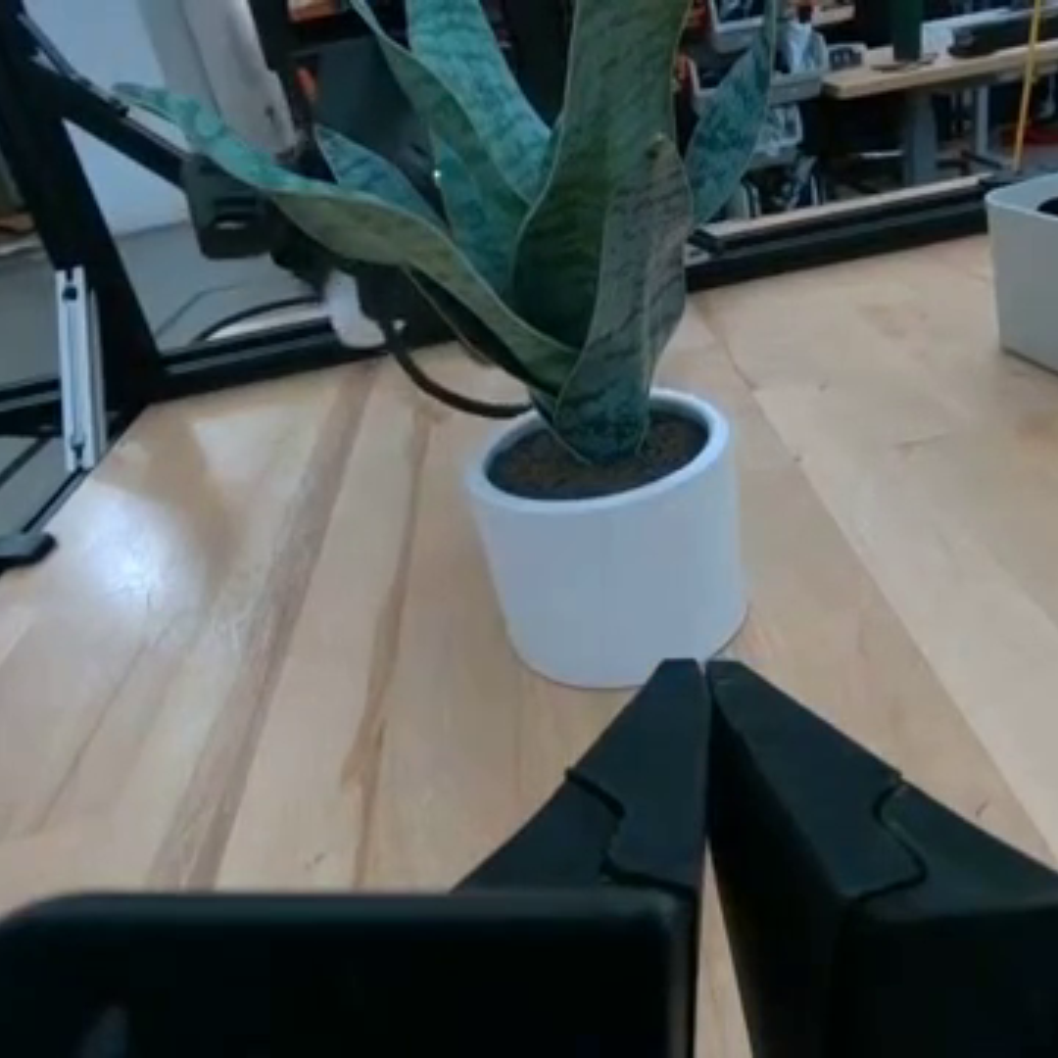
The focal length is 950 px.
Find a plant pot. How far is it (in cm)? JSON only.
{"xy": [615, 568], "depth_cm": 31.1}
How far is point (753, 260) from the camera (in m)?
0.73
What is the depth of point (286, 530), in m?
0.50
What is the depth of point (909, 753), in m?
0.29
